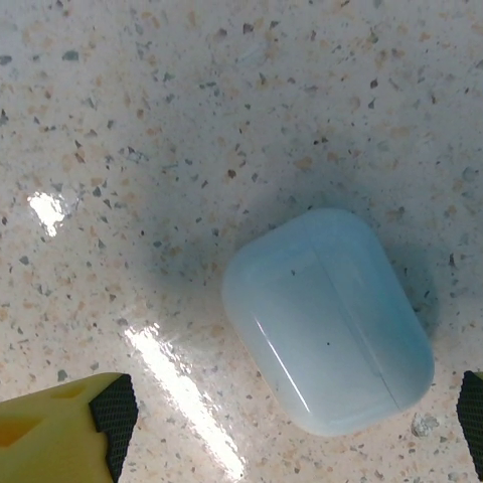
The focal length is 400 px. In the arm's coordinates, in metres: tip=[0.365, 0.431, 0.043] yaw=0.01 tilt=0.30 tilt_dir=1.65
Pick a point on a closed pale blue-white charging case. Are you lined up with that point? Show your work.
Closed pale blue-white charging case: at (329, 322)
Spot straight below the gripper: (296, 373)
Offset right in the picture: about 0.008 m
Offset up in the picture: about 0.014 m
Picture right, in the arm's axes = (cos(yaw), sin(yaw)) = (cos(0.01), sin(0.01)) = (1.000, 0.010)
Picture up, in the arm's axes = (-sin(yaw), cos(yaw)) = (-0.010, 1.000)
Move = offset right * picture right + offset up * picture up = 0.008 * (1.000, 0.010) + 0.014 * (-0.010, 1.000) = (0.008, 0.014) m
Target = tip + move = (0.365, 0.431) + (0.008, 0.014) = (0.373, 0.445) m
Length of the move = sqrt(0.008^2 + 0.014^2) = 0.016 m
Lined up (within 0.02 m)? 0.016 < 0.02, so yes
